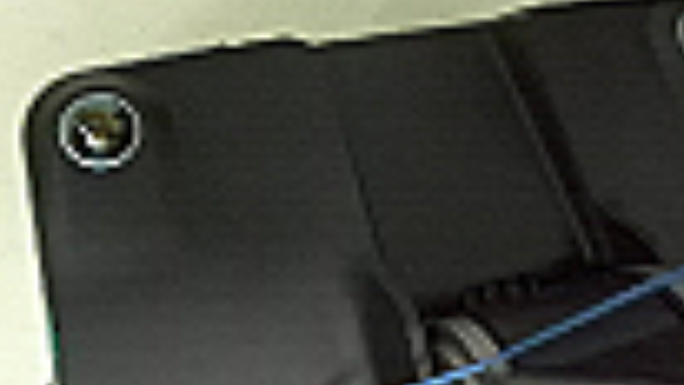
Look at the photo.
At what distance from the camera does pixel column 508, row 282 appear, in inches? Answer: I'd estimate 18.7 in.
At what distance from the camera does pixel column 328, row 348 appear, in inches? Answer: I'd estimate 16.3 in.
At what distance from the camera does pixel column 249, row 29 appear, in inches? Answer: I'd estimate 30.2 in.
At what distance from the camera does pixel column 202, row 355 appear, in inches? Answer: I'd estimate 16.2 in.
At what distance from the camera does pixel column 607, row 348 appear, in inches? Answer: I'd estimate 13.4 in.
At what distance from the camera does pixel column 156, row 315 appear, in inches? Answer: I'd estimate 16.3 in.
